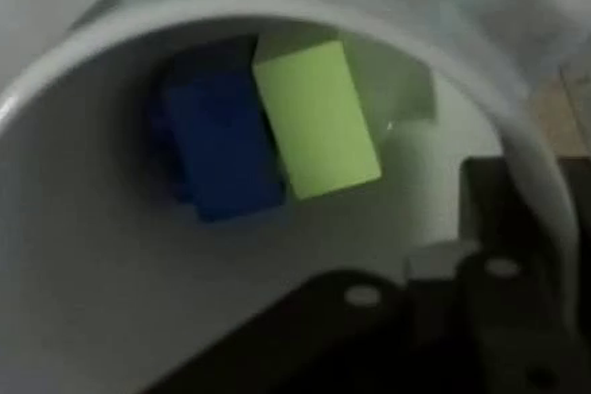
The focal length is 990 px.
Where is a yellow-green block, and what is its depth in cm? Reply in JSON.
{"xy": [305, 82], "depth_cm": 20.3}
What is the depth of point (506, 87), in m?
0.142
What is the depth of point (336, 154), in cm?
20.8
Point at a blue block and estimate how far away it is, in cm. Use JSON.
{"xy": [203, 119], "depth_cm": 20.4}
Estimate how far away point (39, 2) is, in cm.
34.1
